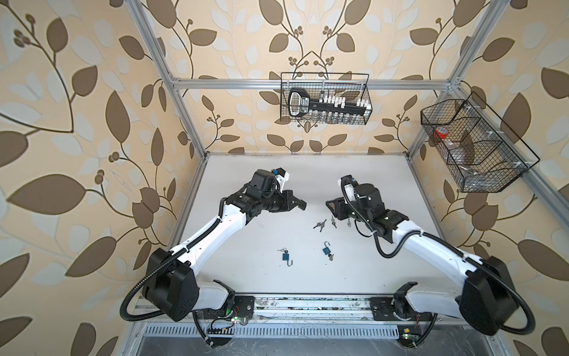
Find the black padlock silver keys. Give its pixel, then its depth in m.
(321, 224), 0.956 m
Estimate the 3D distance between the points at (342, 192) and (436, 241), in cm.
24.6
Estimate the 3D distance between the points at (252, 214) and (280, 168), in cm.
22.4
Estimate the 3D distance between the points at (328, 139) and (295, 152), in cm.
20.0
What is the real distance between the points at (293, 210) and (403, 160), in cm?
79.7
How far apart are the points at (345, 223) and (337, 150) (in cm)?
45.5
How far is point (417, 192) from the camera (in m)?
1.077
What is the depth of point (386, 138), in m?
1.183
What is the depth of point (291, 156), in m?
1.234
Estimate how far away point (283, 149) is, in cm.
124.3
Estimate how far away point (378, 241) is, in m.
0.586
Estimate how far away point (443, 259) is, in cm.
46.9
